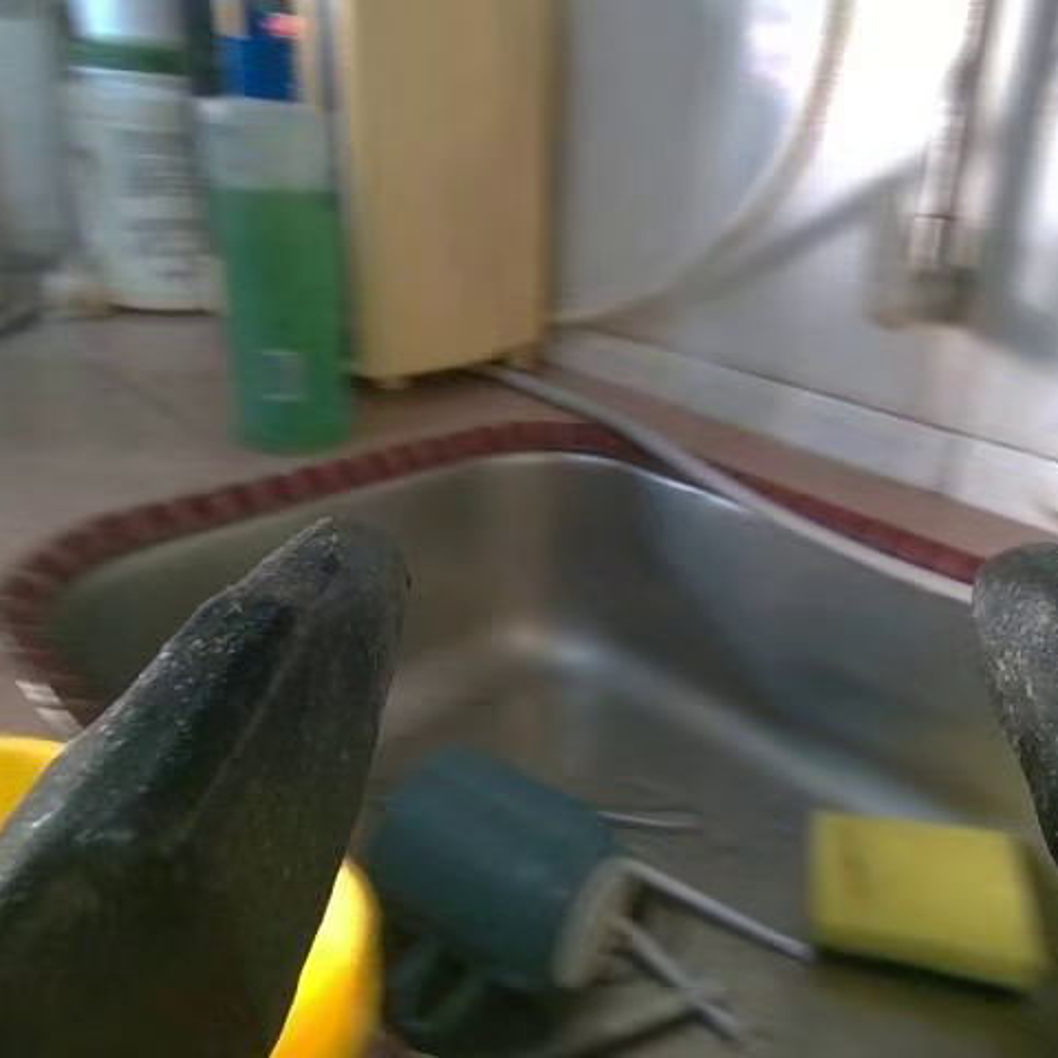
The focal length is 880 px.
[INFO] width of the yellow sponge seen at x=931, y=895 in scene: 69 mm
[INFO] object length the yellow sponge seen at x=931, y=895: 99 mm
[INFO] the teal cup seen at x=481, y=873 / the yellow sponge seen at x=931, y=895 distance: 197 mm
